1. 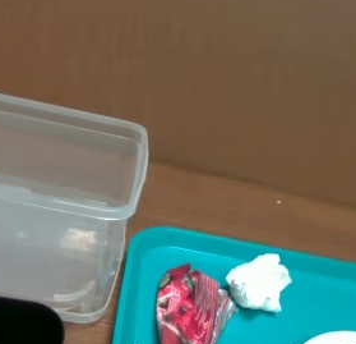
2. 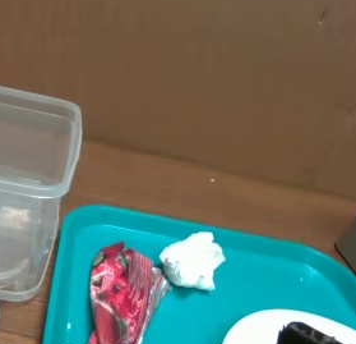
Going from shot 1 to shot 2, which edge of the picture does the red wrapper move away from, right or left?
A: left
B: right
B
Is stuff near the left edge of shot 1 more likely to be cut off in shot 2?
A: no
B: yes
B
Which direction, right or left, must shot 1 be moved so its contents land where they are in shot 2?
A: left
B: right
A
